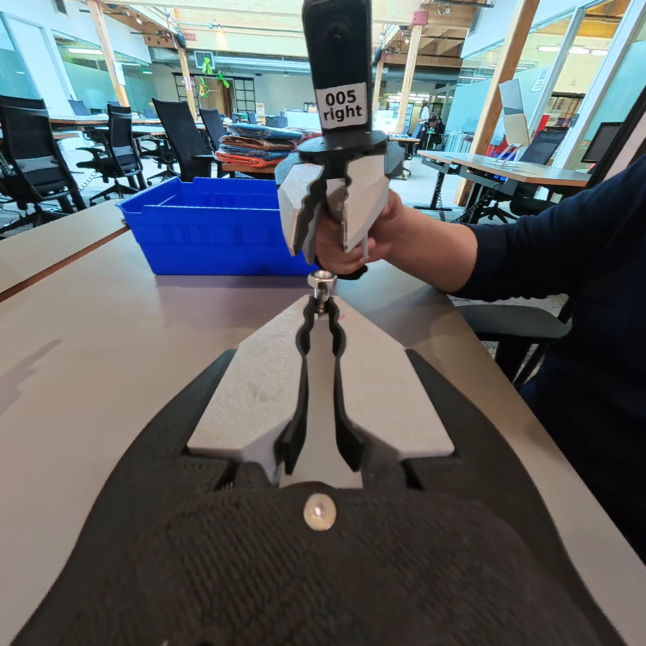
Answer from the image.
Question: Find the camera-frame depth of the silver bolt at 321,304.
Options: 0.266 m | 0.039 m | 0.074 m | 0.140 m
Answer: 0.140 m

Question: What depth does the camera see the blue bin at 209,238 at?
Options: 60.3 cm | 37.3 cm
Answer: 37.3 cm

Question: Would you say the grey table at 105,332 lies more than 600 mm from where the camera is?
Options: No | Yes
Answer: No

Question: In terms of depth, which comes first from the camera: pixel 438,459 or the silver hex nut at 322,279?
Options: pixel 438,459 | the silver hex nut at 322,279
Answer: pixel 438,459

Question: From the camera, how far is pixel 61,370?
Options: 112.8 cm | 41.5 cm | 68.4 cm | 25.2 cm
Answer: 25.2 cm

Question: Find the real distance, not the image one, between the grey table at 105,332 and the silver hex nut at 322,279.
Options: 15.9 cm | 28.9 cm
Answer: 28.9 cm

